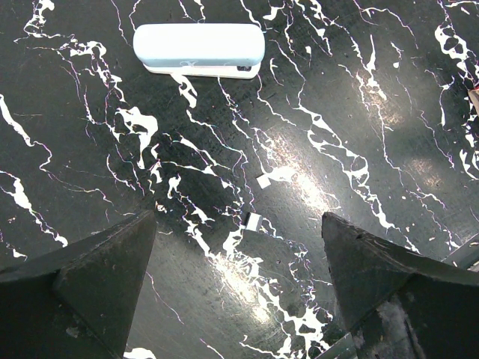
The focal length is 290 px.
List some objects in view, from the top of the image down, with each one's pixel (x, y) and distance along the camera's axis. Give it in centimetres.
light blue stapler: [236, 51], 22.4 cm
small white cube: [263, 180], 28.1 cm
small white cube: [254, 223], 28.2 cm

